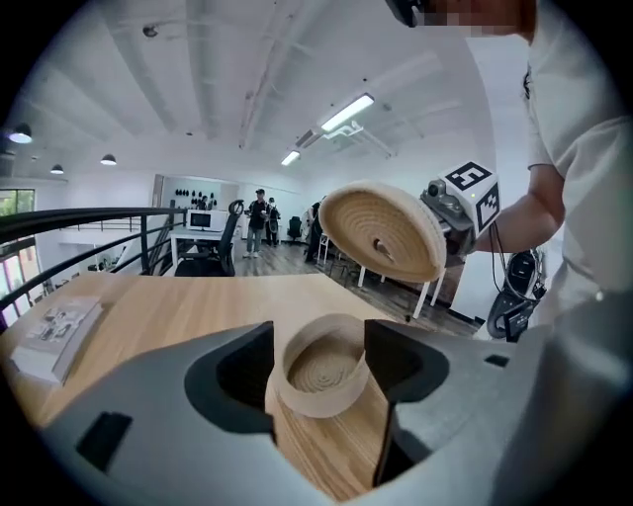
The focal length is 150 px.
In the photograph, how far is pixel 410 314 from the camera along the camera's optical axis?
1835 mm

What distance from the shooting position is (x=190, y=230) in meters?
1.515

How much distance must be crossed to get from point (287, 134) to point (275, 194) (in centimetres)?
227.0

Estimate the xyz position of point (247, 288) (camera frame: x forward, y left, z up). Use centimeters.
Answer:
(52.5, 27.0, -14.7)

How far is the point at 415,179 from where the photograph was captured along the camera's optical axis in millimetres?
2351

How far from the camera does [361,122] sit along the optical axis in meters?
2.368

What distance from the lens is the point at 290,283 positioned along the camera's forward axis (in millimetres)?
638

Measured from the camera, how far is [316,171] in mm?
5108

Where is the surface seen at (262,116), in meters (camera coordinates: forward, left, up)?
(2.739, 1.350, 3.194)

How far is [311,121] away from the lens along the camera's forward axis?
2.802 metres

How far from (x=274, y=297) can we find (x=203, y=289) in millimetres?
259

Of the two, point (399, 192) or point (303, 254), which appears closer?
point (399, 192)

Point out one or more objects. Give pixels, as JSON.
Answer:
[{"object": "round coiled-rope lid", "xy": [381, 232]}, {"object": "wooden table", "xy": [178, 306]}]

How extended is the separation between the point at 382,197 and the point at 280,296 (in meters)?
0.484

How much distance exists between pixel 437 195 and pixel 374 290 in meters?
2.669

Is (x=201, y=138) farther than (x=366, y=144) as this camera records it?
Yes

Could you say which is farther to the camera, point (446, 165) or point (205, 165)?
point (205, 165)

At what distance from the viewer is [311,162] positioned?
15.904 ft
